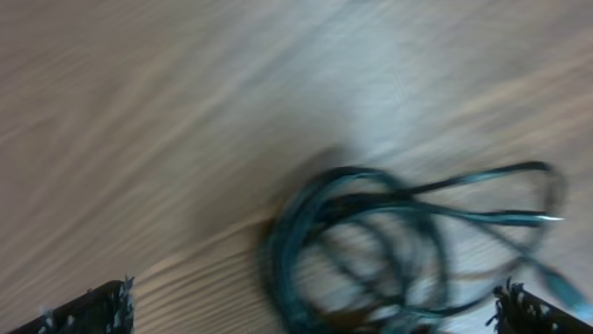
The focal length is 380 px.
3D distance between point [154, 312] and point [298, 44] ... 0.207 meters.
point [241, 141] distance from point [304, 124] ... 0.043 meters.
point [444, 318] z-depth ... 0.252 meters.
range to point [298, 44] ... 0.242 meters.
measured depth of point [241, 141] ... 0.252 meters.
